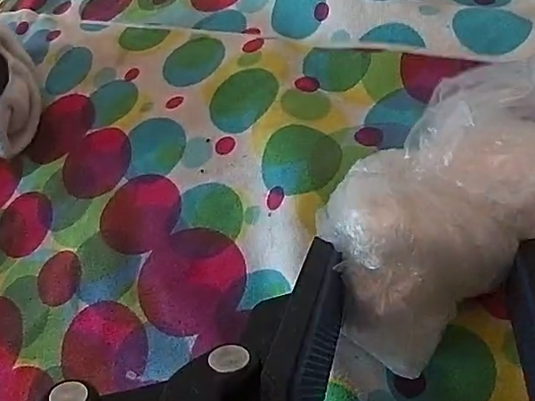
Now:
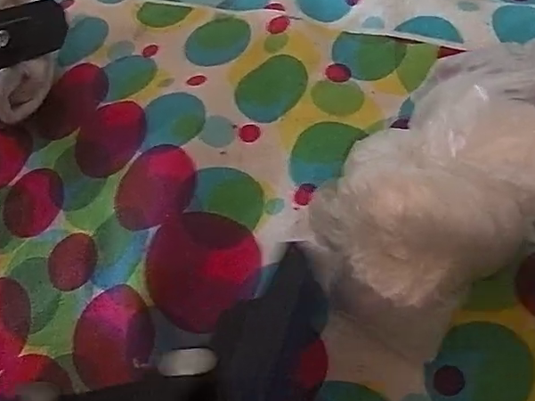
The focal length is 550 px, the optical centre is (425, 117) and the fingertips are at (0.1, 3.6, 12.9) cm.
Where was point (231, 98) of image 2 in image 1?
[207, 114]
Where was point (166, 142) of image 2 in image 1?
[151, 171]
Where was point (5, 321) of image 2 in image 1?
[0, 336]
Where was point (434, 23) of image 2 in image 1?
[397, 30]
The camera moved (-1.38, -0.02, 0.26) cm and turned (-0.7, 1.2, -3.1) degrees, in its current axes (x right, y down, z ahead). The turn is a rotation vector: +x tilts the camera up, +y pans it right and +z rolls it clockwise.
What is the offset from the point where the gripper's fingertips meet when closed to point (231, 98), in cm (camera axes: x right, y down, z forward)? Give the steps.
In image 1: (207, 114)
Lens distortion: too large to triangulate
Depth ~ 16.2 cm
Right of the camera ~ -6.0 cm
Down from the camera ~ -0.6 cm
Offset = (right, down, depth) - fingertips = (-6.0, -0.6, 16.2) - (0.1, 3.6, 12.9) = (-6.1, -4.2, 3.3) cm
If I closed now, would that point be between the fingertips? no
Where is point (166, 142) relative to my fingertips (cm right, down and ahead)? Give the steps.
In image 1: (151, 171)
Lens distortion: too large to triangulate
Depth ~ 15.2 cm
Right of the camera ~ -7.8 cm
Down from the camera ~ 0.7 cm
Offset = (right, down, depth) - fingertips = (-7.8, 0.7, 15.2) - (0.1, 3.6, 12.9) = (-7.9, -2.9, 2.3) cm
If I closed now, would that point be between the fingertips? no
